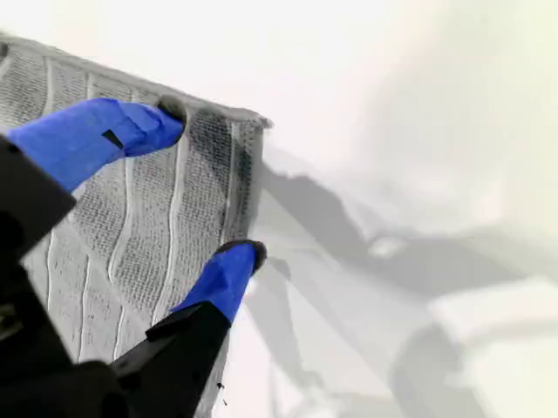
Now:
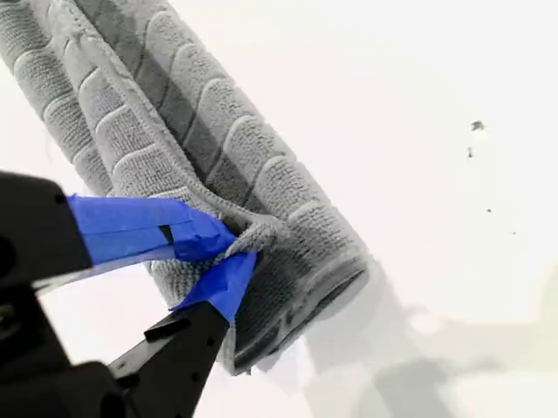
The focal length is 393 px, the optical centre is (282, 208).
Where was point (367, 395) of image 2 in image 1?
out of view
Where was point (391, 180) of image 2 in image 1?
out of view
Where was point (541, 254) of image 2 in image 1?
out of view
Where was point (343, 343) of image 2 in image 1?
out of view
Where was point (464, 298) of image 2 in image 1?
out of view
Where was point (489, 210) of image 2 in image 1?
out of view
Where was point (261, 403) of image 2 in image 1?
out of view
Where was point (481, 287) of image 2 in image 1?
out of view
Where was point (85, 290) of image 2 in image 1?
out of view
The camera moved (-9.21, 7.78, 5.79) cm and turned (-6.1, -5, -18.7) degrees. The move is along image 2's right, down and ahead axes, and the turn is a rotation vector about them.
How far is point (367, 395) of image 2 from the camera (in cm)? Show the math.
In image 1: out of view, so can't triangulate
Depth ≈ 14.8 cm
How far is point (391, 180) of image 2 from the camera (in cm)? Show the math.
In image 1: out of view, so can't triangulate
Depth ≈ 13.4 cm
